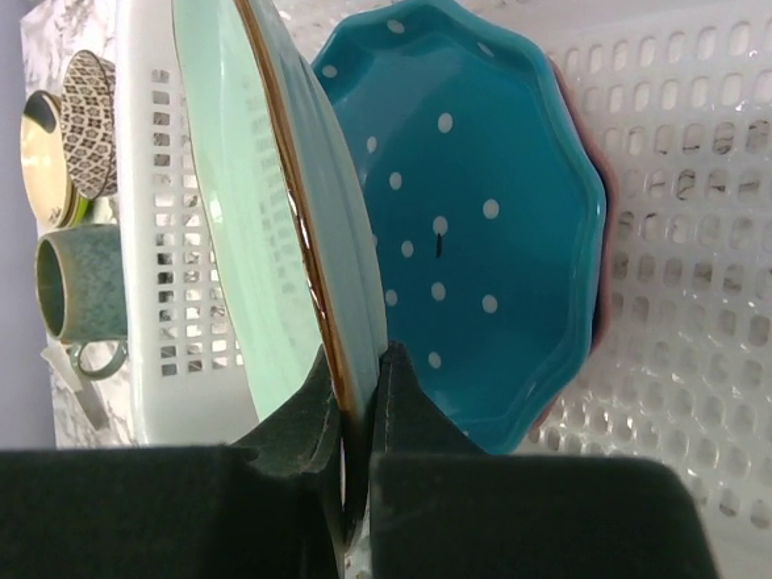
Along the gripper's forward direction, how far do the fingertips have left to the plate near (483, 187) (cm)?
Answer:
Roughly 7.6 cm ahead of the tips.
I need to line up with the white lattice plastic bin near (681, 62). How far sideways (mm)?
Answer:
Approximately 110 mm to the right.
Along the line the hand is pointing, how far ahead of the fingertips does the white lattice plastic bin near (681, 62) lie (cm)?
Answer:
9.5 cm in the pointing direction.
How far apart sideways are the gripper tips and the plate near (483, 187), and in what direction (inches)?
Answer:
It's 1.7 in to the right.
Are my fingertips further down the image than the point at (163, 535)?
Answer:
No.
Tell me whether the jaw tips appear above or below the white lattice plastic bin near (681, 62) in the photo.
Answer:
In the photo, the jaw tips are below the white lattice plastic bin near (681, 62).
